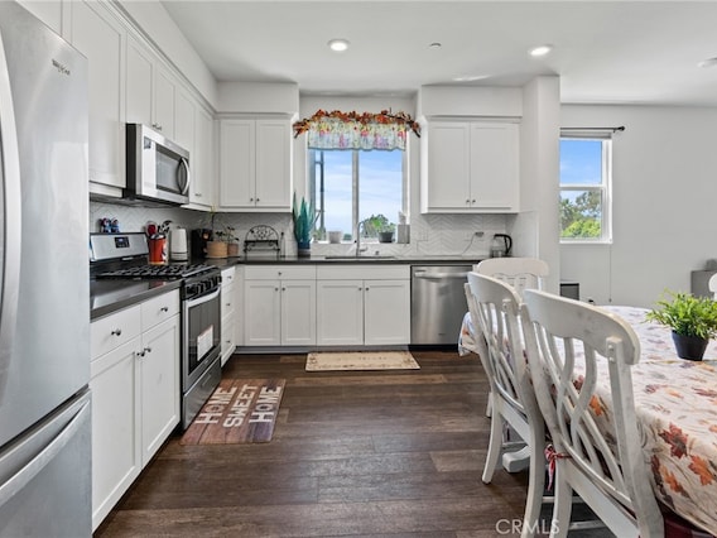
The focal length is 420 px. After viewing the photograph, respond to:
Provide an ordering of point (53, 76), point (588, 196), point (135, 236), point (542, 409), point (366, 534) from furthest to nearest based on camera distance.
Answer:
point (588, 196), point (135, 236), point (366, 534), point (542, 409), point (53, 76)

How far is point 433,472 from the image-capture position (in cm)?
199

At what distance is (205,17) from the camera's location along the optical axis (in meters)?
2.87

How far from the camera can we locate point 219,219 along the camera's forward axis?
176 inches

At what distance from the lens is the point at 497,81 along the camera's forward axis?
415 cm

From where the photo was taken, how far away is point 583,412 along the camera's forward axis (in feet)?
3.51

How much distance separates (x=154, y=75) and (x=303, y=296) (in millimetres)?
2124

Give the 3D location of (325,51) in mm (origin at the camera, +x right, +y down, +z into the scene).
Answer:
(-276, -1776, 3433)

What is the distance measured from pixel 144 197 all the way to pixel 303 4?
1.61m

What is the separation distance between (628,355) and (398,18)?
285 cm

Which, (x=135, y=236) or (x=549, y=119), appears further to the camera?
(x=549, y=119)

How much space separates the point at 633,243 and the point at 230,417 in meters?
4.72

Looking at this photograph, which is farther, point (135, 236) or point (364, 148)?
point (364, 148)

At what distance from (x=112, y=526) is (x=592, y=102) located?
552cm

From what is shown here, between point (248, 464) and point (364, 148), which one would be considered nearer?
point (248, 464)

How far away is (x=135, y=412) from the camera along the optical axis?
5.73 feet

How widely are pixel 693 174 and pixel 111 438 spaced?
20.0 feet

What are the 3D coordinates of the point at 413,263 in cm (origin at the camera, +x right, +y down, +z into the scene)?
(52, -5, 402)

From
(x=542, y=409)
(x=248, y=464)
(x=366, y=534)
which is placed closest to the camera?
(x=542, y=409)

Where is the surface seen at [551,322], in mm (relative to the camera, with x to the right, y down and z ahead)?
(472, 132, 1059)

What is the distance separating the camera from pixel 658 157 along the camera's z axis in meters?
4.91

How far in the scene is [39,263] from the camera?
3.19 ft

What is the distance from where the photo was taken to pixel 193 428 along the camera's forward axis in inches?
93.7
